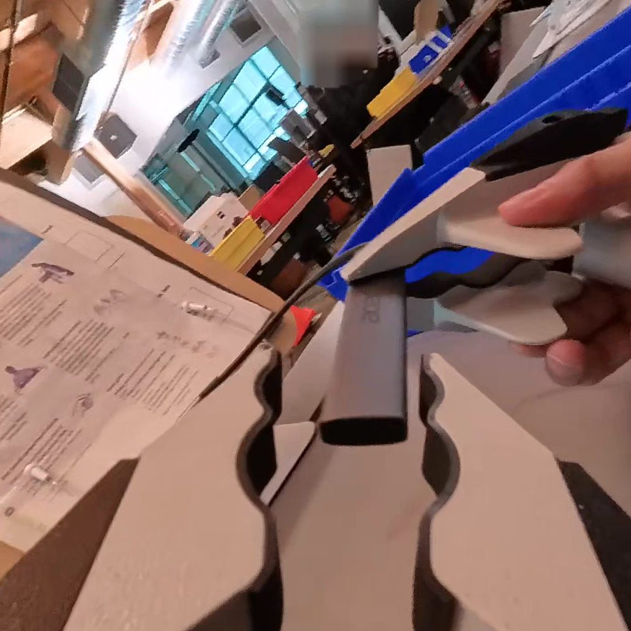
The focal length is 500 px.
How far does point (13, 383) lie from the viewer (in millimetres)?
418

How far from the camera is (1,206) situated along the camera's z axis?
0.536 m

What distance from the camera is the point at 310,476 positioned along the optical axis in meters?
0.444

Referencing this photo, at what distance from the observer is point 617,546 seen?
69 mm

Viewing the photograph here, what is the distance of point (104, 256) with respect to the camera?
1.692 ft

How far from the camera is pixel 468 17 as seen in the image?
4371mm

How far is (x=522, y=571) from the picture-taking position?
2.58 inches
